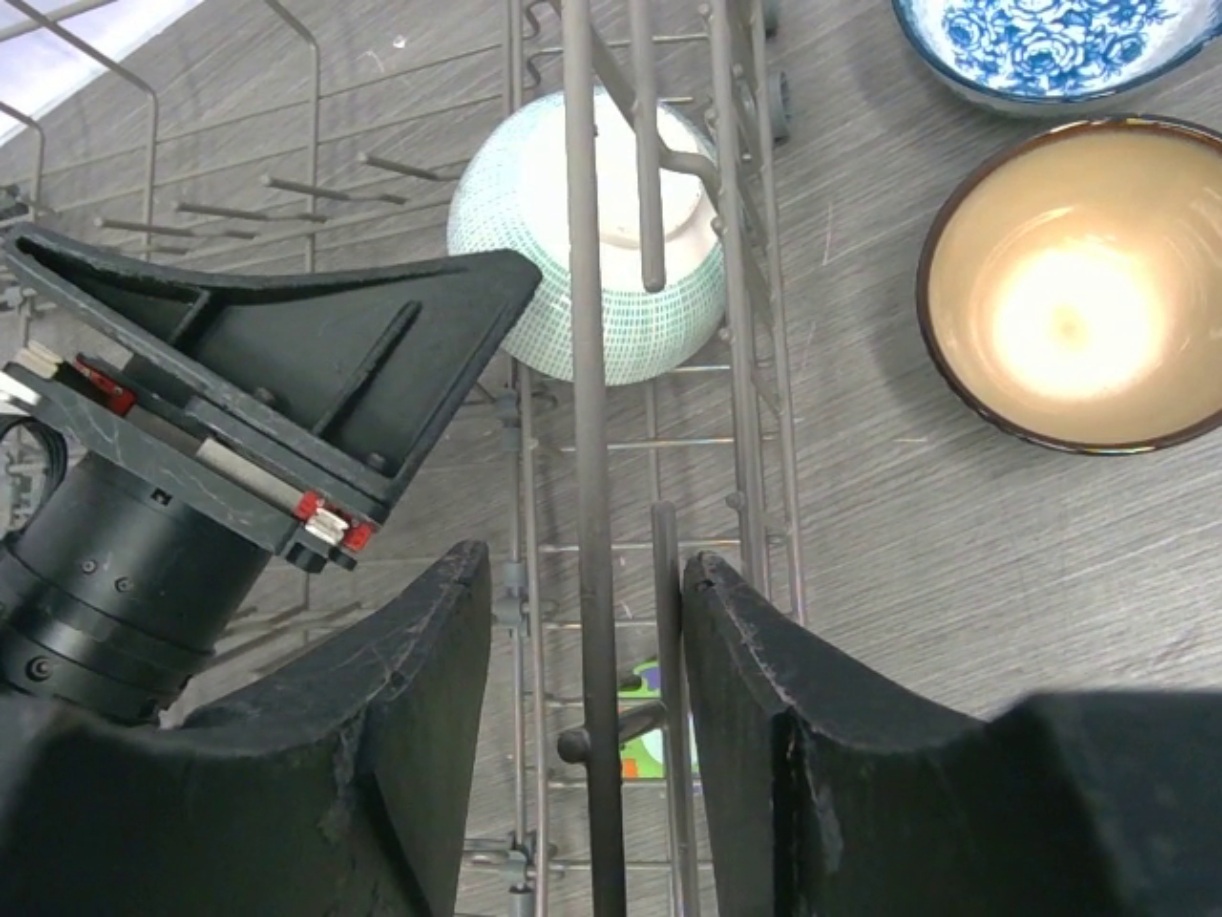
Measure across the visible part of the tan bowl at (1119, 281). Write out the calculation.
Real span ≈ 10.9 cm
Edges: (1116, 119), (1116, 451)
Span in the image = 451 − 119 = 332 px
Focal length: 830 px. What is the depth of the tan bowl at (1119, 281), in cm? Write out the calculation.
Distance from the camera = focal length × real span / span in the image = 830 × 10.9 / 332 = 27.2 cm
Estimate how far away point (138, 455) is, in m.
0.195
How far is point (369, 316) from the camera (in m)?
0.208
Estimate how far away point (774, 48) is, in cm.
36.9
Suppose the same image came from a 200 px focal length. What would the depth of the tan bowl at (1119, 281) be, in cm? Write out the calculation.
Distance from the camera = focal length × real span / span in the image = 200 × 10.9 / 332 = 6.6 cm
